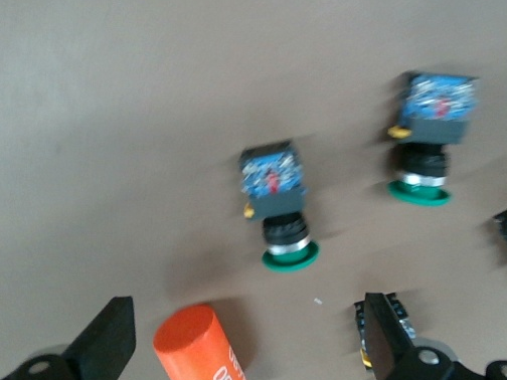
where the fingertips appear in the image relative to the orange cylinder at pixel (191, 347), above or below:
above
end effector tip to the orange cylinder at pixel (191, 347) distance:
12.0 centimetres
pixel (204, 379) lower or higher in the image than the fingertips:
lower
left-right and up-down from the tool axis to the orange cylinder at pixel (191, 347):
left 4.6 centimetres, down 7.1 centimetres
